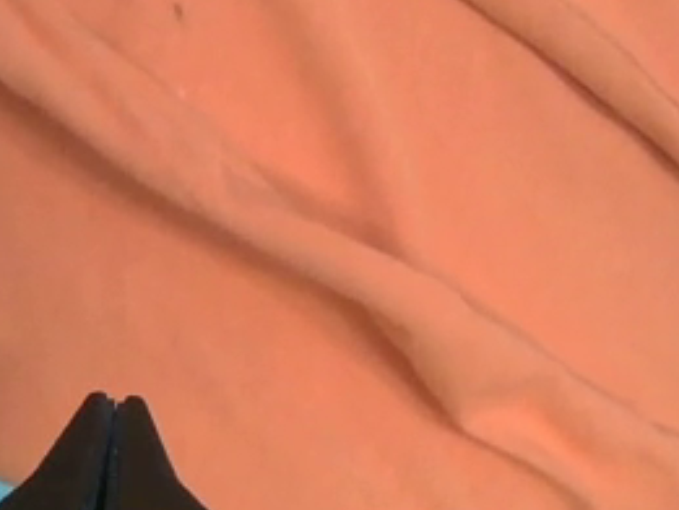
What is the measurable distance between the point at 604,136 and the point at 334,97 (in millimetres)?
98

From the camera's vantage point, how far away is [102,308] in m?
0.211

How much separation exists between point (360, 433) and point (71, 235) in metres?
0.093

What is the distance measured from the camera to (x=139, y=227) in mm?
214

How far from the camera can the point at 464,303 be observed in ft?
0.855

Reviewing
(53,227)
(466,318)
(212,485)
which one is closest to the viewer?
(53,227)

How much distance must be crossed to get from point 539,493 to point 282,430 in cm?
8.5

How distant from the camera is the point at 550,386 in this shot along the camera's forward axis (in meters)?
0.292

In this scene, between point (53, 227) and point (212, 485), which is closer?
point (53, 227)

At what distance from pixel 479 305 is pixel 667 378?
0.092m

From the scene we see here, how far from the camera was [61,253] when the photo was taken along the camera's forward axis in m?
0.203

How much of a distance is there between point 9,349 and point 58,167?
0.038 m

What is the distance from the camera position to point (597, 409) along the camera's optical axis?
310 millimetres

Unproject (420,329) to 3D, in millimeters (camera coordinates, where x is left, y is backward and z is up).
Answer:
(-19, -255, -18)

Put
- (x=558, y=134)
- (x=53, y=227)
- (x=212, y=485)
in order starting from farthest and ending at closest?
(x=558, y=134) → (x=212, y=485) → (x=53, y=227)

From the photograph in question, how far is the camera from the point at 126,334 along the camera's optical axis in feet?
0.705

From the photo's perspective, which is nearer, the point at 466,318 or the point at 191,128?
the point at 191,128

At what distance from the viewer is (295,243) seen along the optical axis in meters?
0.236

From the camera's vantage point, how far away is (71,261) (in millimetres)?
205

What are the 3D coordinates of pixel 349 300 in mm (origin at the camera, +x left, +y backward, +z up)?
(-2, -249, -11)

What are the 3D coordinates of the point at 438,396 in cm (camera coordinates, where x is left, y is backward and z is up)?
(-2.4, -26.6, -3.6)
